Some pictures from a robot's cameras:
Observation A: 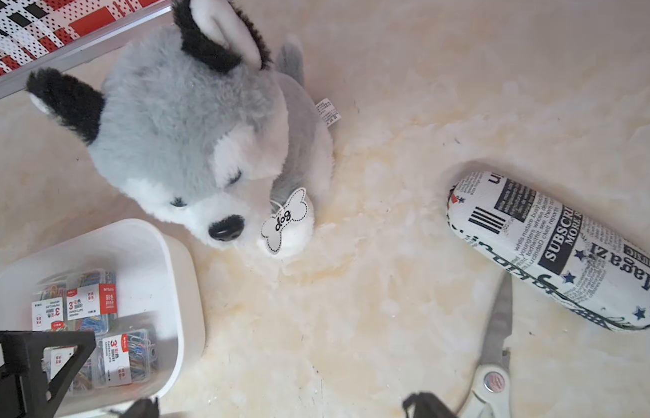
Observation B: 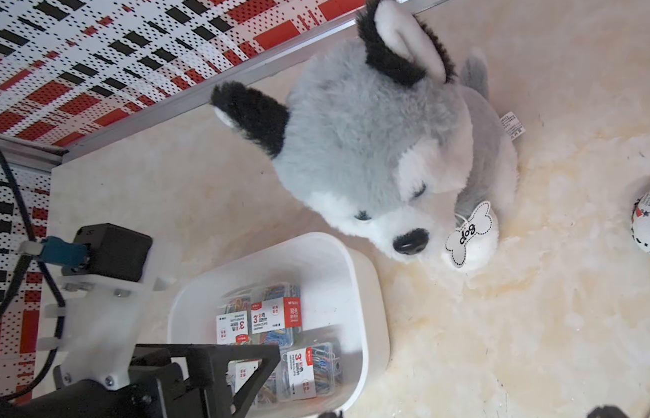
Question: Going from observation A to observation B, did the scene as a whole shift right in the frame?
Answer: Yes

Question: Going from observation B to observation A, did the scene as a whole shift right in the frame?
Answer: No

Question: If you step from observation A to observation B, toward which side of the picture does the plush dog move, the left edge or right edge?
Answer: Right edge

